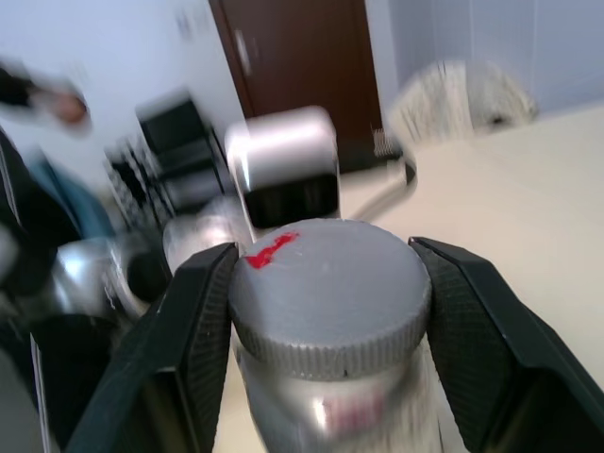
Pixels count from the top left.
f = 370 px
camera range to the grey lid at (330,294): 82mm
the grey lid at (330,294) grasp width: 45mm
